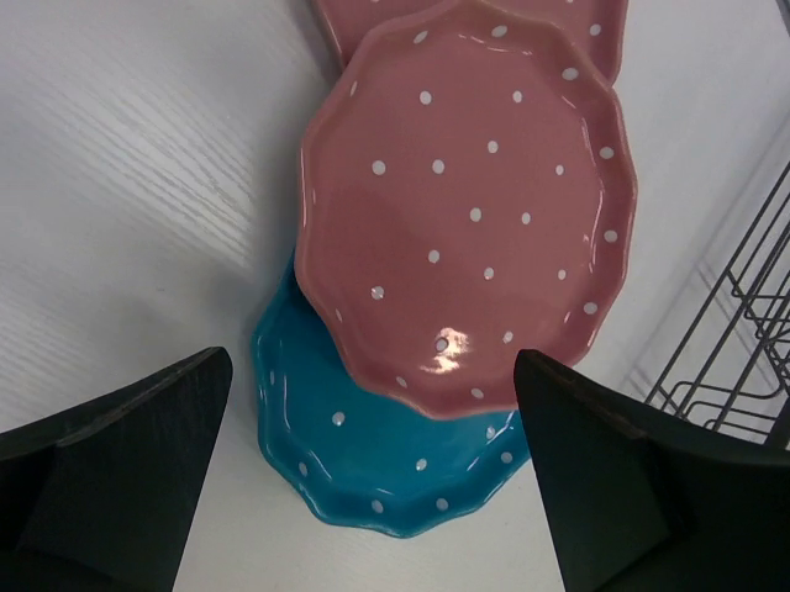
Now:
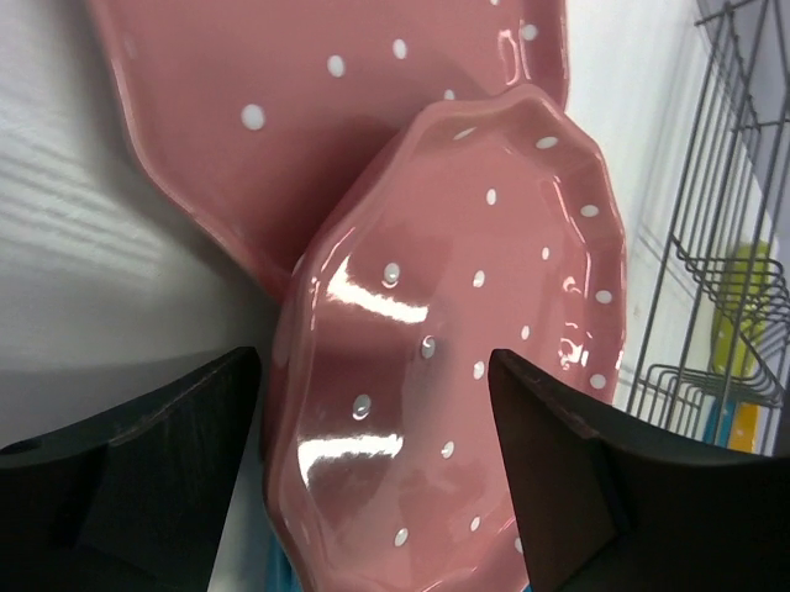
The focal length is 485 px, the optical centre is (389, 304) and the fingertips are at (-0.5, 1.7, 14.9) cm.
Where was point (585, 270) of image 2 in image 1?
[597, 210]
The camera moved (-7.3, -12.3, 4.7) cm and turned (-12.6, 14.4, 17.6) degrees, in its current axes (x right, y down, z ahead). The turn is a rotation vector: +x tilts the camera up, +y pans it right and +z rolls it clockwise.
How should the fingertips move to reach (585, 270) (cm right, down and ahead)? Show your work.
Same point in image 1: (597, 210)
Lens distortion: small
Corrected for the turn = (597, 210) rotated by (12.6, -14.4, -17.6) degrees = (422, 61)
Disparity in y = 61 − 270 = -209 px
Pixels from centre = 61 − 304 = -243 px
Depth = (focal length × move down − pixels from centre × move ahead) ÷ disparity = (485 × (-12.3) − (-243) × 4.7) ÷ (-209) = (-5965.5 − (-1142.1)) ÷ (-209) = -4823.4 ÷ (-209) = 23.1 cm
Right of the camera = (x − centre x) × depth ÷ focal length = (585 − 389) × 23.1 ÷ 485 = 9.3 cm
Down from the camera = (y − centre y) × depth ÷ focal length = (270 − 304) × 23.1 ÷ 485 = -1.6 cm
Offset = (right, down, depth) − fingertips = (9.3, -1.6, 23.1) − (-0.5, 1.7, 14.9) = (9.8, -3.3, 8.2) cm
Would the fingertips close on that exact spot? no
